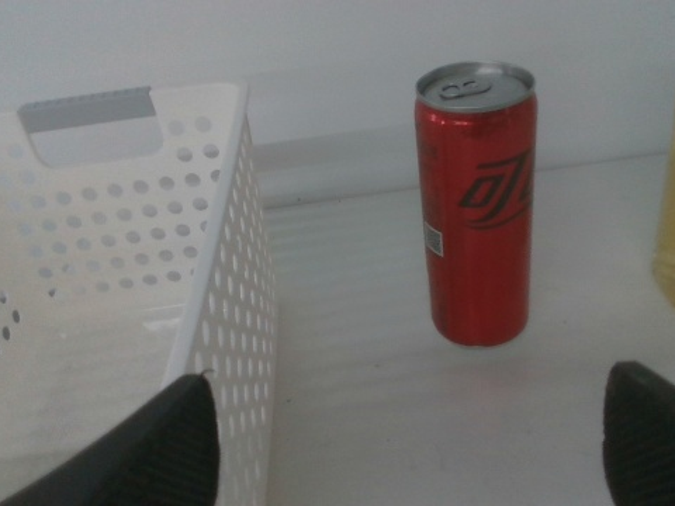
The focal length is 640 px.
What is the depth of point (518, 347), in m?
0.355
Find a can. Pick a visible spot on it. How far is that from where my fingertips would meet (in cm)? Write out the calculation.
Where the fingertips would meet: pixel (415, 409), depth ≈ 11.9 cm
Can: pixel (477, 104), depth ≈ 26.7 cm
Ahead = object depth − fingertip depth = 26.7 − 11.9 = 14.8 cm
Right of the fingertips ≈ 3.1 cm
Down from the fingertips ≈ -9.2 cm
Distance = √(ahead² + right² + down²) = √(14.8² + 3.1² + (-9.2)²) = 17.7 cm
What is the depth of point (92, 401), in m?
0.351
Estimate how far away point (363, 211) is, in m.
0.489
